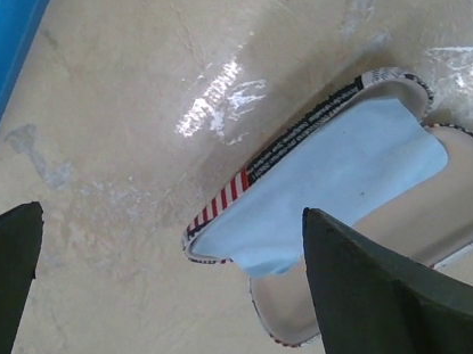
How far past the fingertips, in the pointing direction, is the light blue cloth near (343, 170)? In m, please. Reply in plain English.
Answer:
Along where the gripper points, the separation between its tips and the light blue cloth near (343, 170) is 0.062 metres.
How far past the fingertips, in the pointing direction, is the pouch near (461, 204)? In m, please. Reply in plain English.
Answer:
Along where the gripper points, the separation between its tips and the pouch near (461, 204) is 0.037 metres.
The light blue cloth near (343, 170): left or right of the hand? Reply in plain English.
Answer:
Relative to my fingers, the light blue cloth near (343, 170) is on my right.
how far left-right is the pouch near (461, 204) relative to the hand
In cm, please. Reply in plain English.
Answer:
The TCP must translate sideways to align with the pouch near (461, 204), by 13.7 centimetres to the right.
